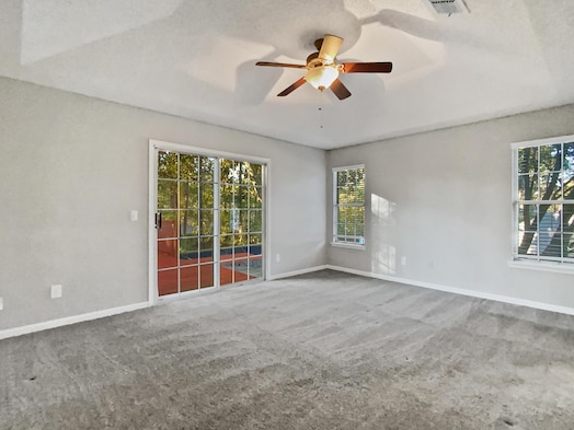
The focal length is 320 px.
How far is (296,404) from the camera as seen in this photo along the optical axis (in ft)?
7.15

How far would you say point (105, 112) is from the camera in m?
3.80

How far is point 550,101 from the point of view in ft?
12.7

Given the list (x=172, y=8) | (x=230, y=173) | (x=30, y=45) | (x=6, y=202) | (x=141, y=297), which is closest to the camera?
(x=172, y=8)

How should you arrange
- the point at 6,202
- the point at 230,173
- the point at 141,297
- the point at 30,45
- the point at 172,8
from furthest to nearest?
the point at 230,173, the point at 141,297, the point at 6,202, the point at 30,45, the point at 172,8

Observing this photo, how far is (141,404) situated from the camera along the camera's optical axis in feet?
7.04

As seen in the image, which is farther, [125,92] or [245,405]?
[125,92]

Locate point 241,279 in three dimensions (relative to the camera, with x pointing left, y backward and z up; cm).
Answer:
(77, -538, -108)

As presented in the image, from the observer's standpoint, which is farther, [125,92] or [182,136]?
[182,136]

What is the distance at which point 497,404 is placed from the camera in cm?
223

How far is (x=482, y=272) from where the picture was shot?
472 centimetres

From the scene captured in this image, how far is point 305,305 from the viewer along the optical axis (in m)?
4.26

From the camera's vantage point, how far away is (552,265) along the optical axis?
4152 mm

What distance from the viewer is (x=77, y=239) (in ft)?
11.9

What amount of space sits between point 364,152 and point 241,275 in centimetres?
326

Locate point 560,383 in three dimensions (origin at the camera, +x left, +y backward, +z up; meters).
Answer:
(-2.07, -2.50, -1.27)

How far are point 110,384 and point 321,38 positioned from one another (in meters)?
3.13

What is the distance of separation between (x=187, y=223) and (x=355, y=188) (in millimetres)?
3375

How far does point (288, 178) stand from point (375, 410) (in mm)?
4411

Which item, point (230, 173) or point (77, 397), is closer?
point (77, 397)

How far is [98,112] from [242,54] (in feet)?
7.03

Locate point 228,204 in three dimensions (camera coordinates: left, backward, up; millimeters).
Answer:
(965, -5150, 189)

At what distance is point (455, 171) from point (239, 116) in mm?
3404
